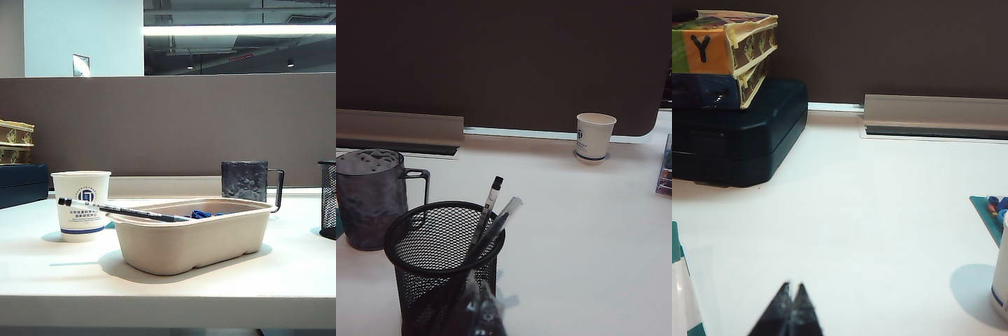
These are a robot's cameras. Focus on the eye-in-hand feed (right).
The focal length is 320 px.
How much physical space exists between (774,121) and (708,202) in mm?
137

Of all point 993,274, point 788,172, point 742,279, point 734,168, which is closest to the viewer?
point 742,279

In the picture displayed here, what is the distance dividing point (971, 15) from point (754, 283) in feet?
2.057

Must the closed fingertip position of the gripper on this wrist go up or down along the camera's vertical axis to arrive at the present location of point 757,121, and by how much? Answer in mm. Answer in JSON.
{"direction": "up", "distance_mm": 99}

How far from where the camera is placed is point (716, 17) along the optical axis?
519 mm

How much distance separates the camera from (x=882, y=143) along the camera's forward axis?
0.593m

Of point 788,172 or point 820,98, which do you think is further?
point 820,98

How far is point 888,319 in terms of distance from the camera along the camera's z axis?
26.8 cm

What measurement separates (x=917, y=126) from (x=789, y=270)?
1.552ft

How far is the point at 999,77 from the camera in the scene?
698 mm

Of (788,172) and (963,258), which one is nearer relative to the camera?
(963,258)

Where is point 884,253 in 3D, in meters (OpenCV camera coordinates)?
(0.047, 0.090, 0.337)

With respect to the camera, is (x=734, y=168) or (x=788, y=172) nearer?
(x=734, y=168)

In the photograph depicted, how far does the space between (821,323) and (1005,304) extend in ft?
0.499

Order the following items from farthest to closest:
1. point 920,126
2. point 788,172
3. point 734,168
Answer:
point 920,126 → point 788,172 → point 734,168

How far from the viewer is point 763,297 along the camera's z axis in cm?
27.8

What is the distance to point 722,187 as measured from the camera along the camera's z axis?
43.0cm

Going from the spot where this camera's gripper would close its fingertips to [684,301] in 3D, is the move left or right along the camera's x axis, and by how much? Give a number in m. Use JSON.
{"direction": "left", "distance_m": 0.106}

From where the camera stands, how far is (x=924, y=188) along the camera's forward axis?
457 mm

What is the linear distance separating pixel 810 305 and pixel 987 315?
0.497 ft

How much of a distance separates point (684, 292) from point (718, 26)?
12.36 inches

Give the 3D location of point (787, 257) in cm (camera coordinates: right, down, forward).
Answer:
(-5.4, 9.1, 32.3)

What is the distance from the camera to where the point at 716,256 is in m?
0.317

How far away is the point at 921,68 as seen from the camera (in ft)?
2.254

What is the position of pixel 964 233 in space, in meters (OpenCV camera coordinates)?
(0.143, 0.075, 0.375)

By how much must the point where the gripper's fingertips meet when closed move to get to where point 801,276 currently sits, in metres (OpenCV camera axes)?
(-0.022, 0.065, 0.208)

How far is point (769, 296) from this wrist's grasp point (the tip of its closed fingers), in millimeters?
207
